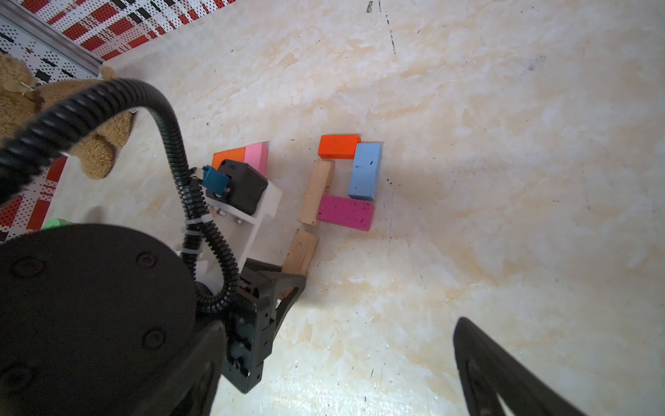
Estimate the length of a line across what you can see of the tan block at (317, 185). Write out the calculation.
Actual size ≈ 7.6 cm
Edge pixels: (306, 224), (325, 161)
Size in pixels = sqrt((325 - 306)^2 + (224 - 161)^2) = 66 px
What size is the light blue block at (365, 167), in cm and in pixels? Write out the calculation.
Actual size ≈ 6.5 cm
Edge pixels: (360, 200), (370, 142)
Size in pixels = sqrt((370 - 360)^2 + (200 - 142)^2) = 59 px
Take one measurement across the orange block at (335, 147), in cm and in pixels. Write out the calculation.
Actual size ≈ 4.8 cm
Edge pixels: (319, 147), (356, 147)
Size in pixels = 356 - 319 = 37 px
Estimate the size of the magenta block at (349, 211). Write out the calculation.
Actual size ≈ 6.2 cm
Edge pixels: (319, 205), (372, 217)
Size in pixels = sqrt((372 - 319)^2 + (217 - 205)^2) = 54 px
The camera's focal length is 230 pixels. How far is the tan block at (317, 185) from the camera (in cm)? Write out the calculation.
Distance from the camera = focal length * actual size / size in pixels = 230 * 7.6 / 66 = 26.5 cm
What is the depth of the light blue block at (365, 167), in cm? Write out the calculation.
Distance from the camera = focal length * actual size / size in pixels = 230 * 6.5 / 59 = 25.3 cm
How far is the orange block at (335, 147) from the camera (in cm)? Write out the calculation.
Distance from the camera = focal length * actual size / size in pixels = 230 * 4.8 / 37 = 29.8 cm
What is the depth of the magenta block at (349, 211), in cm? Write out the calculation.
Distance from the camera = focal length * actual size / size in pixels = 230 * 6.2 / 54 = 26.4 cm
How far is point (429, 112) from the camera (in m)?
0.272
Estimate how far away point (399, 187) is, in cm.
26.0
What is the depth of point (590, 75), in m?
0.225
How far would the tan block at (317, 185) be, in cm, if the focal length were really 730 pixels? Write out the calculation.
Distance from the camera = focal length * actual size / size in pixels = 730 * 7.6 / 66 = 84.1 cm
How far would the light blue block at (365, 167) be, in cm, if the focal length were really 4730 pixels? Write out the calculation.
Distance from the camera = focal length * actual size / size in pixels = 4730 * 6.5 / 59 = 521.1 cm
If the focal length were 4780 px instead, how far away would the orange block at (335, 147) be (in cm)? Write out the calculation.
Distance from the camera = focal length * actual size / size in pixels = 4780 * 4.8 / 37 = 620.1 cm
